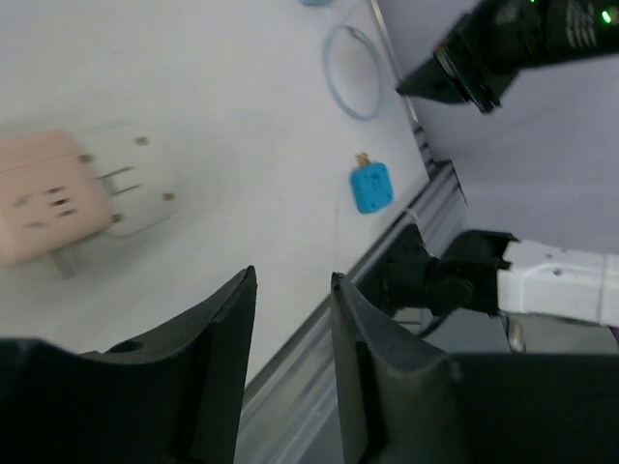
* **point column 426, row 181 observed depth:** 60.1 cm.
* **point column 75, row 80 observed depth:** 25.3 cm.
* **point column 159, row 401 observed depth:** 5.5 cm.
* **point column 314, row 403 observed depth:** 38.5 cm.
